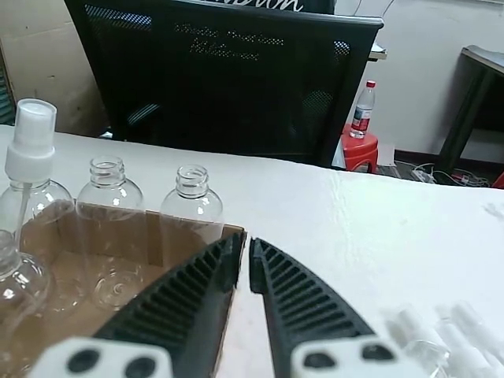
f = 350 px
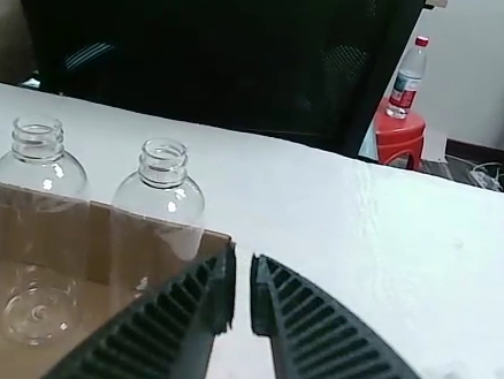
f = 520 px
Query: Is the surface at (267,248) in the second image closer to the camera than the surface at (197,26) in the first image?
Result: yep
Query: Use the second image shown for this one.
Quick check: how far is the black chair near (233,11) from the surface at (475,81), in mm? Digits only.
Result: 1769
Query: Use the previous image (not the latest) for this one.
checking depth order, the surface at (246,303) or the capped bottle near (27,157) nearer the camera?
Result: capped bottle near (27,157)
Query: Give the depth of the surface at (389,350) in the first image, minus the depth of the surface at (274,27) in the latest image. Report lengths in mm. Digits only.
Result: -467
